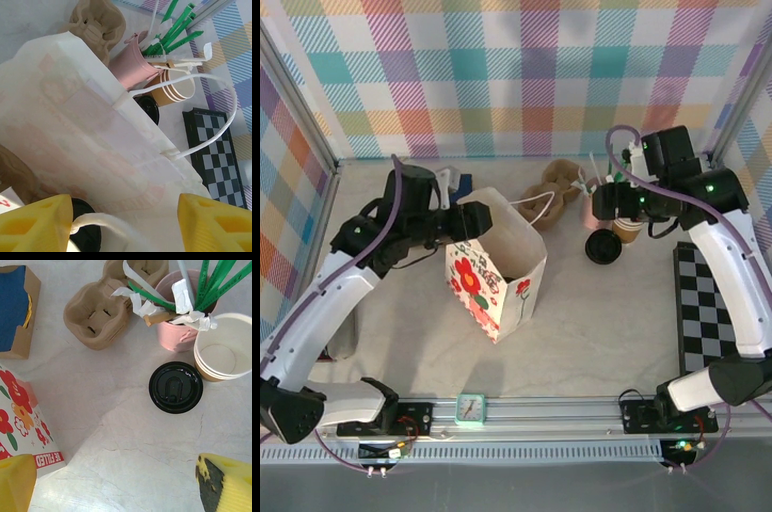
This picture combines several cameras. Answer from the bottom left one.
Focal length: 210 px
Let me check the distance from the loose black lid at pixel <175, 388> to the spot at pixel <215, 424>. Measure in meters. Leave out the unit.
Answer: 0.098
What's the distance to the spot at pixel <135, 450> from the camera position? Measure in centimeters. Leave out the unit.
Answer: 39.6
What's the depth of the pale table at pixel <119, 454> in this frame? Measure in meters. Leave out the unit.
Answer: 0.400
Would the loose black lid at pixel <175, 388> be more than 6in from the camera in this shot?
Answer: yes
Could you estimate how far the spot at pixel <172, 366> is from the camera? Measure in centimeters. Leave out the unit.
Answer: 36.1
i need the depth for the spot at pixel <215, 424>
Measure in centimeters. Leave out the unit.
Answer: 38.0
